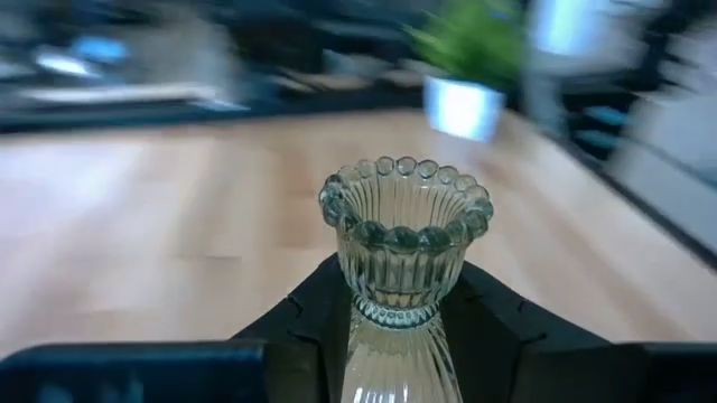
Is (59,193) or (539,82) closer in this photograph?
(59,193)

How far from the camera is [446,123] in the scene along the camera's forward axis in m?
0.451

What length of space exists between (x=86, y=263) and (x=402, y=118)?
0.387 meters

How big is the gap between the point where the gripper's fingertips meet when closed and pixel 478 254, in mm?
194

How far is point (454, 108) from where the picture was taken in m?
0.434

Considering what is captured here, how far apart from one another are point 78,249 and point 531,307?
1.124 ft

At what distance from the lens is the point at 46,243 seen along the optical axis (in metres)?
0.296

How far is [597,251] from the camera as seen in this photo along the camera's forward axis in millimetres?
286

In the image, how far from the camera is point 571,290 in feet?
0.835

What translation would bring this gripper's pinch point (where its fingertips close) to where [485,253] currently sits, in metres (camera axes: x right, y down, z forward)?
(0.088, 0.020, 0.176)

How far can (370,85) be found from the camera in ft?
1.727

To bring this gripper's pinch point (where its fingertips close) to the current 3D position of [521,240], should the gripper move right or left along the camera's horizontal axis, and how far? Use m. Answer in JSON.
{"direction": "right", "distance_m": 0.121}

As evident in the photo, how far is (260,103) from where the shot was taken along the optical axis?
1.646ft

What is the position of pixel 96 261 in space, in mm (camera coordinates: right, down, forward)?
(-206, 44, 279)

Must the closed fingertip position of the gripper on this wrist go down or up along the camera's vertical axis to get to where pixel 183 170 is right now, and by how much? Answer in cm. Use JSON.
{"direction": "up", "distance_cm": 5.6}

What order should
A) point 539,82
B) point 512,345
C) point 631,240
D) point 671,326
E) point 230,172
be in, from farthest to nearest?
1. point 539,82
2. point 230,172
3. point 631,240
4. point 671,326
5. point 512,345

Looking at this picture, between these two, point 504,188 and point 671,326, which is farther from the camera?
point 504,188

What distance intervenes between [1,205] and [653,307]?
0.550 metres

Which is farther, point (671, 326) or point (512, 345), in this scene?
point (671, 326)

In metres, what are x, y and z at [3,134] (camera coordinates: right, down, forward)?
(-0.463, -0.090, 0.466)

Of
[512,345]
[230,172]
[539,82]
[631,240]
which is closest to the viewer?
[512,345]

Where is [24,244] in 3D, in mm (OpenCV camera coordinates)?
(-277, 33, 294)

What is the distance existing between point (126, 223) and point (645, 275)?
423 millimetres

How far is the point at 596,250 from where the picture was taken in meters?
0.288

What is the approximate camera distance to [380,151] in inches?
16.63

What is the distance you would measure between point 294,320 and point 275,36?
19.60 inches

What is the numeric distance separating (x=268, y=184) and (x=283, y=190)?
0.022 metres
